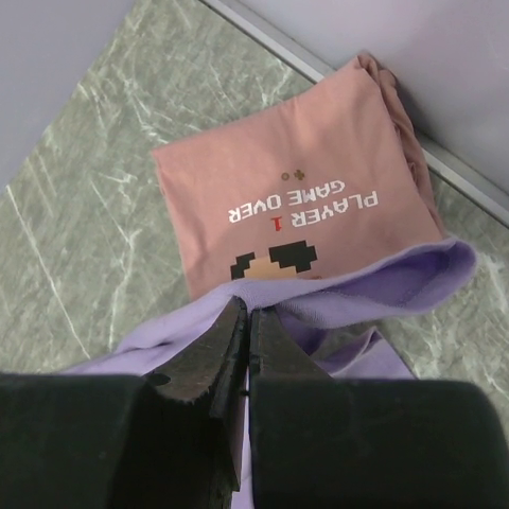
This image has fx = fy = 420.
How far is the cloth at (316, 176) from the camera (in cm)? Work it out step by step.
Actual size ≈ 23.7 cm
Edge pixels: (175, 228), (417, 141)
Size in pixels = √((417 - 175)² + (228 - 141)²) = 257 px
Distance from the camera = focal length · actual size / size in pixels = 420 · 23.7 / 257 = 38.7 cm
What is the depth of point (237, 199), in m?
0.398
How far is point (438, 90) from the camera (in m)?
0.316
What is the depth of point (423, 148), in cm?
39.0
